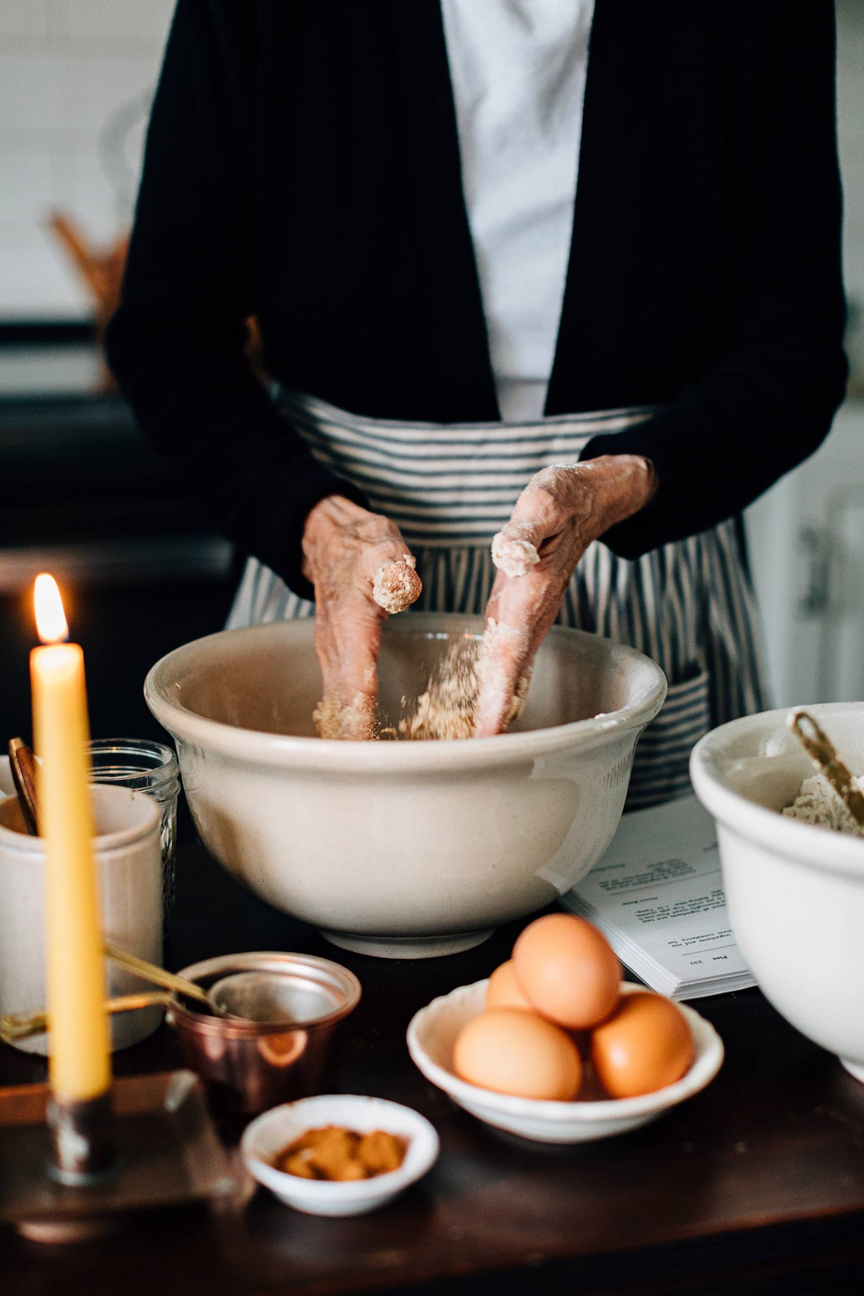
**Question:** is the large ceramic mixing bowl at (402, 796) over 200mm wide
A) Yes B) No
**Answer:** A

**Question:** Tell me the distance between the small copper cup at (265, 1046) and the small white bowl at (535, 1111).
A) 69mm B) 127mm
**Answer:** B

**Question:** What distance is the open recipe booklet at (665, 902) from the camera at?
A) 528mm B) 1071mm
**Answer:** B

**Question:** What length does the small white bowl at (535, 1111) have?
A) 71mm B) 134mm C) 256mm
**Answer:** B

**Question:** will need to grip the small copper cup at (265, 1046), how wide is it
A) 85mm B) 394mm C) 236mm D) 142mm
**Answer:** A

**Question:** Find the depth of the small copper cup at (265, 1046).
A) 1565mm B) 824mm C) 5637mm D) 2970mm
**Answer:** B

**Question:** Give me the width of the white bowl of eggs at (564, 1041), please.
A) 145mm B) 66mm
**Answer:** A

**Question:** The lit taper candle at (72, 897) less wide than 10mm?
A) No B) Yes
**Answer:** A

